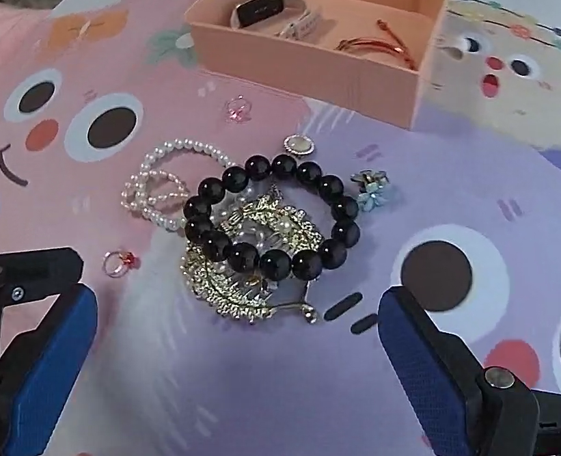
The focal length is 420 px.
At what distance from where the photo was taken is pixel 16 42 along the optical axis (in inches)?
24.20

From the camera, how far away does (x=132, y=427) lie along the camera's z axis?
19.7cm

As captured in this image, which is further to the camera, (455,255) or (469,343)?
(455,255)

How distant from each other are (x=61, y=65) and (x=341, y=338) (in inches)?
13.97

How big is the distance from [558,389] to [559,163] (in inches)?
5.68

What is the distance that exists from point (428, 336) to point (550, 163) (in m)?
0.214

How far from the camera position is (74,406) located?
204 millimetres

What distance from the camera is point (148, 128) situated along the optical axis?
0.290 m

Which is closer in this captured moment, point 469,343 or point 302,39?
point 469,343

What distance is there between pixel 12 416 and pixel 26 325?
0.202 m

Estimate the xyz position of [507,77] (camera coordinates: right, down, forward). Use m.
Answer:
(0.176, -0.108, 0.271)

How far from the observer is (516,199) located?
0.228 m

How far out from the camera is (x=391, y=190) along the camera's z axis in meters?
0.242

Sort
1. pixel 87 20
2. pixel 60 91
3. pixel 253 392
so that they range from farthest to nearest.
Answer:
1. pixel 87 20
2. pixel 60 91
3. pixel 253 392

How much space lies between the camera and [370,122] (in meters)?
0.267

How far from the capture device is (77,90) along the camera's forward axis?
326 mm

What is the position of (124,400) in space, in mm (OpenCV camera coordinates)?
(-82, 96, 204)

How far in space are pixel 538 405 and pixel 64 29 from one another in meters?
0.498

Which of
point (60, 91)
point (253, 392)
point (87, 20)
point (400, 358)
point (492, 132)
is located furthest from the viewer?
point (87, 20)

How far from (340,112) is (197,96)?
0.108 metres

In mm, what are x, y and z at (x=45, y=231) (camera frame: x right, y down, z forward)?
(-163, 5, 260)

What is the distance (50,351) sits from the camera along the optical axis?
0.081 metres

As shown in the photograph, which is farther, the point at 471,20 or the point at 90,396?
the point at 471,20
